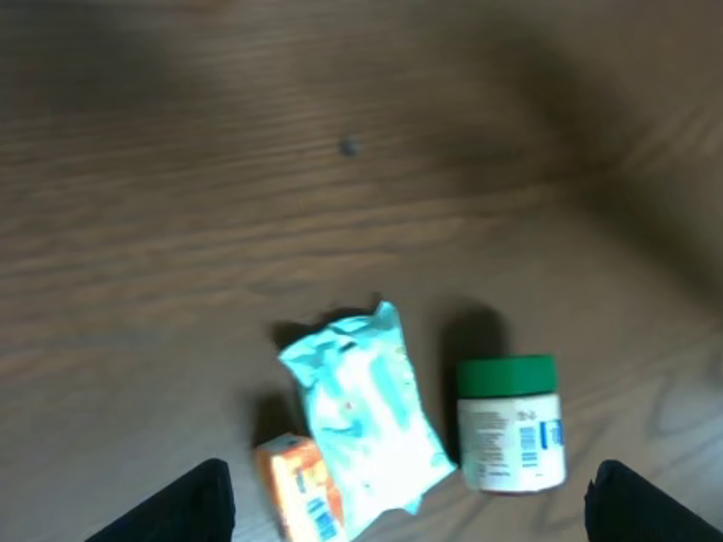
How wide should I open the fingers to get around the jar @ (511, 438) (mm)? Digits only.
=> 65
